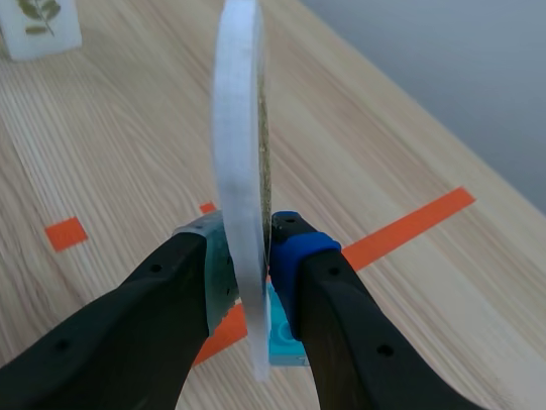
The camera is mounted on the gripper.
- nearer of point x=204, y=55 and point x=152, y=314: point x=152, y=314
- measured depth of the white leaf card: 8 cm
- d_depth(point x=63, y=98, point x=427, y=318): 6 cm
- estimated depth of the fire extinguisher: not visible
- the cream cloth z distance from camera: not in the image
